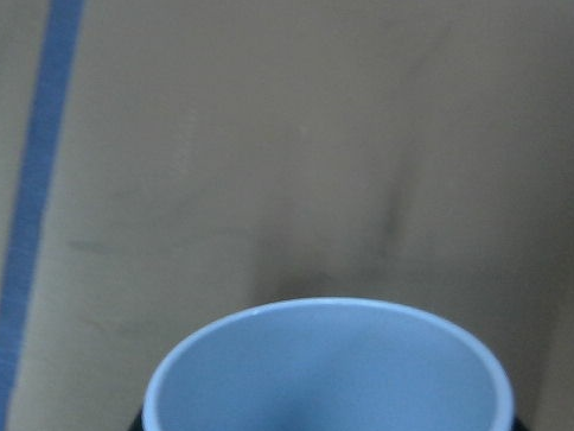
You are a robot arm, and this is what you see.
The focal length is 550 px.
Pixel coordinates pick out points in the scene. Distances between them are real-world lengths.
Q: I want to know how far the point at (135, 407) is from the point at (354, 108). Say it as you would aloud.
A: Twelve centimetres.
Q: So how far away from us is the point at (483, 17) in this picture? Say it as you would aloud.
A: Eighteen centimetres.
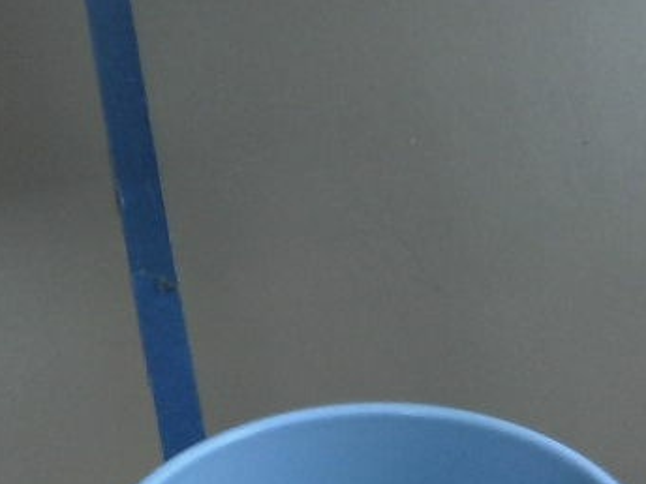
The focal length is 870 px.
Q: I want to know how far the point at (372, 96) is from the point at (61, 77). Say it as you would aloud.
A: Seven centimetres.
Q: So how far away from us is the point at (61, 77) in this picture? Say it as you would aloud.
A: Twenty centimetres.
